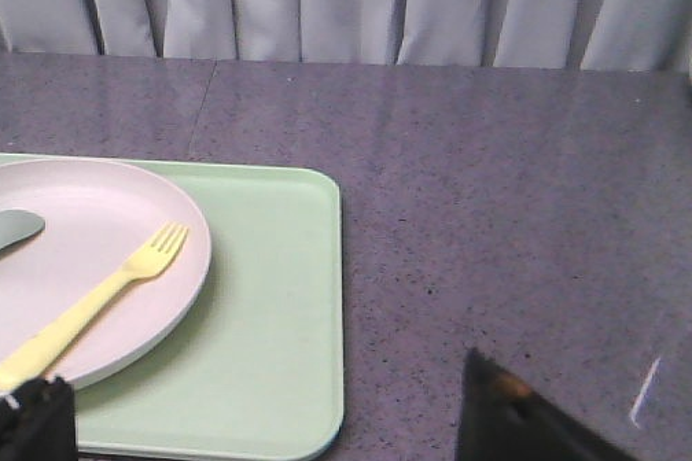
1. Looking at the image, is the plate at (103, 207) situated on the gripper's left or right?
left
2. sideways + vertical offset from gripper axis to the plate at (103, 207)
left 11.3 cm, down 8.3 cm
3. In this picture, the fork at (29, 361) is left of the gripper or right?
left
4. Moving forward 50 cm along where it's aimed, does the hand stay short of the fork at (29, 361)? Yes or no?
no
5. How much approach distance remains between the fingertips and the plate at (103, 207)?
37.4 cm
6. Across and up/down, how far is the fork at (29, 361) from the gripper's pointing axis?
left 12.8 cm, down 12.8 cm
